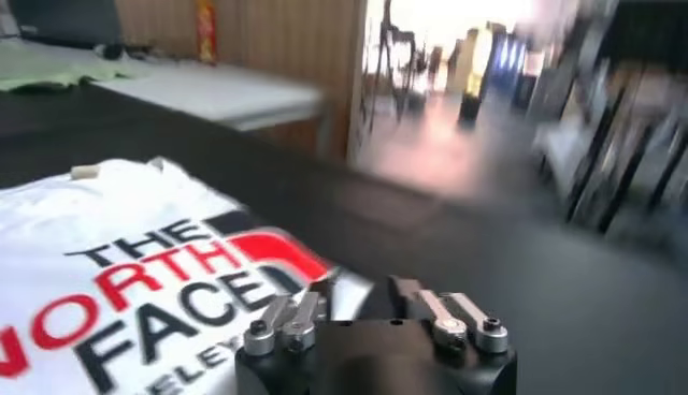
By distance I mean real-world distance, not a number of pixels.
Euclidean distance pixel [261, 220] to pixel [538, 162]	91.2 inches
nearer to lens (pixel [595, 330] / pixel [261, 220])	pixel [595, 330]
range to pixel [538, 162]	87.2 inches
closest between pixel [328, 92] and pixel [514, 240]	pixel [514, 240]
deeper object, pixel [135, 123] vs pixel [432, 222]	pixel [135, 123]
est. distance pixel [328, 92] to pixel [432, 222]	35.3 inches
